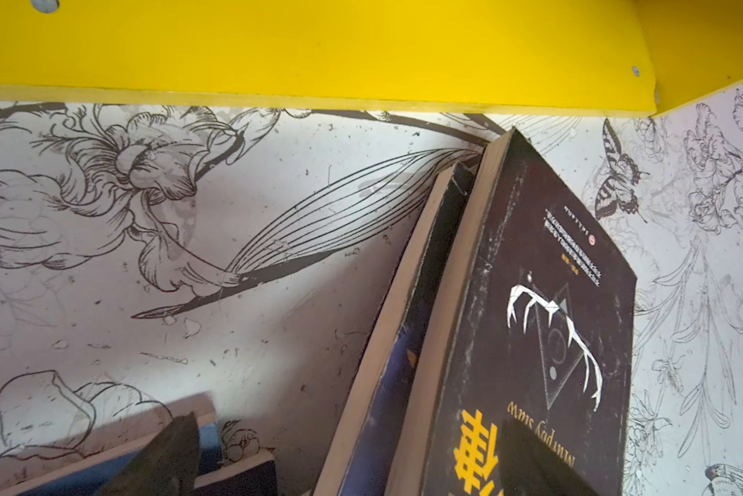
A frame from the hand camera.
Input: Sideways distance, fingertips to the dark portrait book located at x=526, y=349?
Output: 8.9 cm right
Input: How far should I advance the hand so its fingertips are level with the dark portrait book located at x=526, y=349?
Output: 7.2 cm
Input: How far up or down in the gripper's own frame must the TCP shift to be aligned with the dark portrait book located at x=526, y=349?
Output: 3.9 cm down
